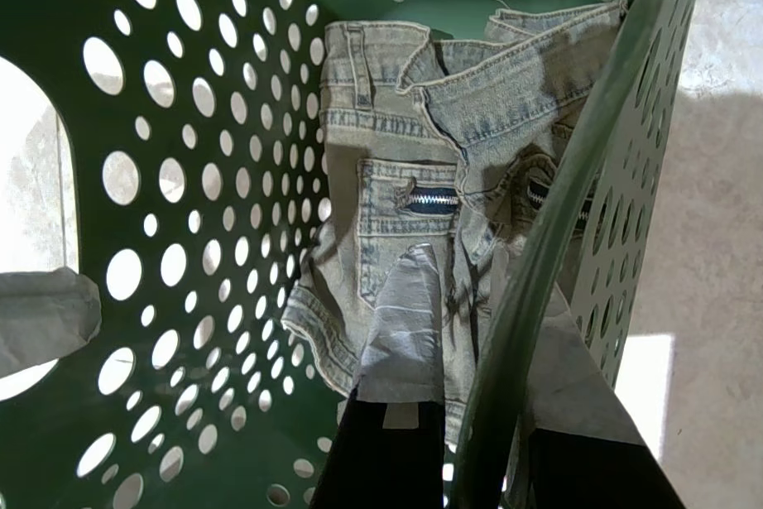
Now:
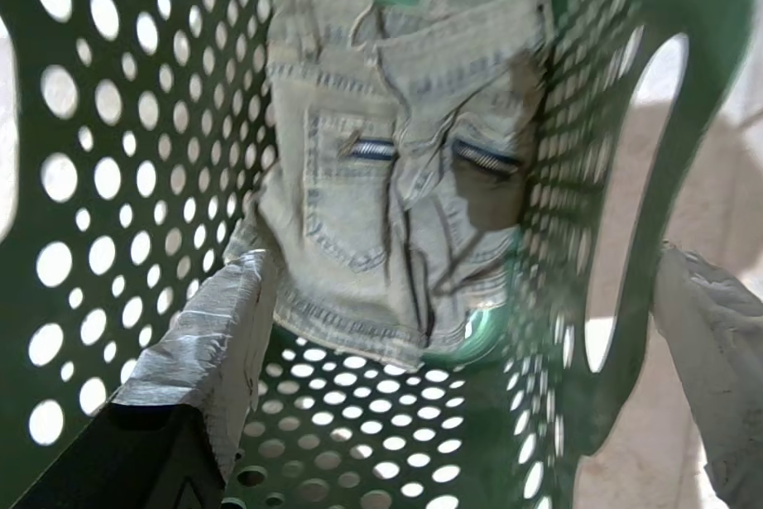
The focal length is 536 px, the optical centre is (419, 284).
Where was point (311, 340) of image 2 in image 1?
hidden
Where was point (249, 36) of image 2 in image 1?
[302, 82]
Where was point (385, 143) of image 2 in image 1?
[445, 192]
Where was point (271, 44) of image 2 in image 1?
[323, 89]
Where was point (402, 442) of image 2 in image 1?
out of view
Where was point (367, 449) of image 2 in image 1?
out of view
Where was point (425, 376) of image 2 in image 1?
hidden
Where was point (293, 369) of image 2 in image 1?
hidden
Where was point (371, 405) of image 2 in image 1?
hidden
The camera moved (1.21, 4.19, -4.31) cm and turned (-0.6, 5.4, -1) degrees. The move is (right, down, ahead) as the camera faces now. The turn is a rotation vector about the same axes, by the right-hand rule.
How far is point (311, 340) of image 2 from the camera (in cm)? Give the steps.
Match in image 1: hidden, so can't triangulate
Depth ≈ 45.6 cm
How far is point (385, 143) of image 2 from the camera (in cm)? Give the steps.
Match in image 1: (445, 192)
Lens distortion: small
Corrected for the turn = (445, 192) rotated by (0.6, -5.4, 1) degrees = (396, 186)
Parallax in y = 186 − 143 = 43 px
Pixels from centre = 186 − 284 = -98 px
Depth = (focal length × move down − pixels from centre × move ahead) ÷ parallax = (536 × 4.19 − (-98) × (-4.31)) ÷ 43 = (2245.84 − 422.38) ÷ 43 = 1823.46 ÷ 43 = 42.4 cm
